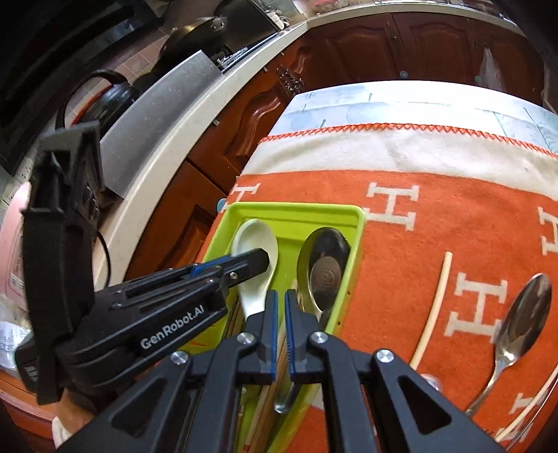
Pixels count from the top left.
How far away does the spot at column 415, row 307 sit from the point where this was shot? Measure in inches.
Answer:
5 in.
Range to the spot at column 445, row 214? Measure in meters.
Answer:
0.13 m.
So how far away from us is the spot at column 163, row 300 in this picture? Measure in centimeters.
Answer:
8 cm.
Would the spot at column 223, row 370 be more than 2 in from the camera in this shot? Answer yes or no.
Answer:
Yes.
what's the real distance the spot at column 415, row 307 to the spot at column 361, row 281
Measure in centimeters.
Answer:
5 cm.
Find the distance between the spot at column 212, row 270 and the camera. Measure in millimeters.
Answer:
120 mm.
